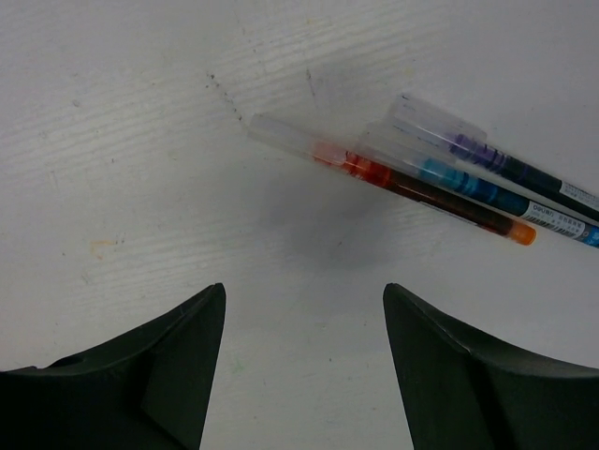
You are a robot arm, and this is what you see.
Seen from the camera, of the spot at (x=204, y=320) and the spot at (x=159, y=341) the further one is the spot at (x=204, y=320).
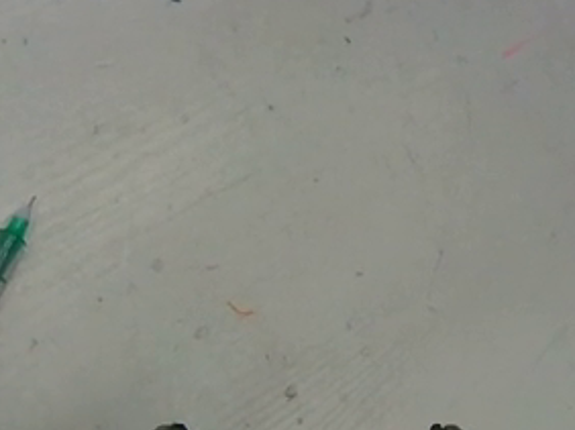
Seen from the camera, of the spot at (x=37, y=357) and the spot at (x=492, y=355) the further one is the spot at (x=492, y=355).
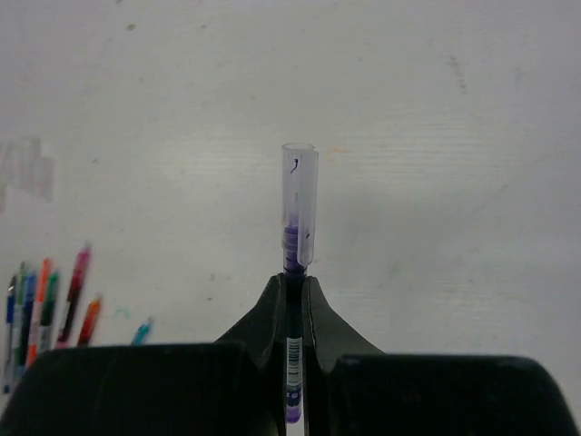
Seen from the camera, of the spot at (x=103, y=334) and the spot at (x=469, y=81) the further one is the spot at (x=103, y=334).
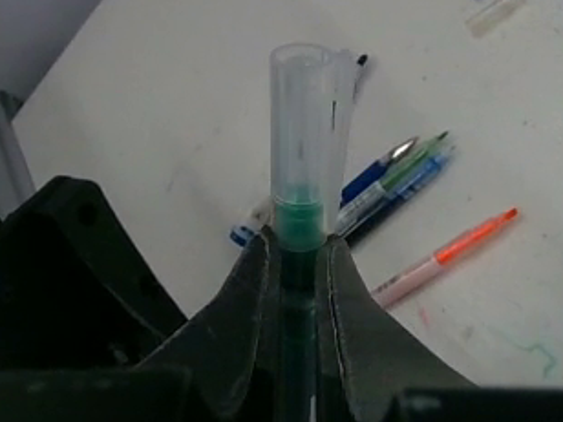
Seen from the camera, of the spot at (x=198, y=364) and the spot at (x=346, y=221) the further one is the spot at (x=346, y=221).
